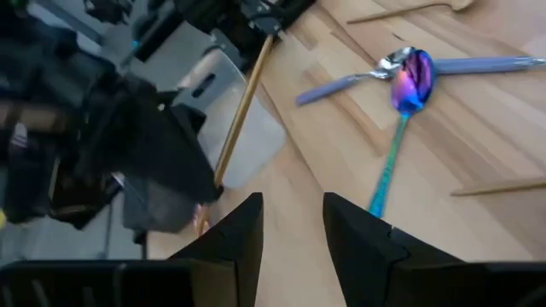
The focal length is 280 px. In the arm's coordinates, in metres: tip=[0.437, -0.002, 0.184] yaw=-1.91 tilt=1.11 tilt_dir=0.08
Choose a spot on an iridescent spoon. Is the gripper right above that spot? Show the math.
Iridescent spoon: at (414, 79)
Spot straight below the gripper: (425, 277)
Error right in the picture: about 0.049 m, ignoring height (the point only appears left of the landing spot because of the viewpoint)
Error up in the picture: about 0.182 m
Picture right, in the arm's axes = (cos(yaw), sin(yaw)) = (cos(-1.91), sin(-1.91)) = (-0.333, -0.943)
Picture up, in the arm's axes = (-sin(yaw), cos(yaw)) = (0.943, -0.333)
Move = error right * picture right + error up * picture up = 0.049 * (-0.333, -0.943) + 0.182 * (0.943, -0.333) = (0.155, -0.107) m
Target = tip + move = (0.437, -0.002) + (0.155, -0.107) = (0.592, -0.109) m
Length of the move = sqrt(0.155^2 + (-0.107)^2) = 0.188 m
Lined up (within 0.02 m)? 0.188 >= 0.02, so no
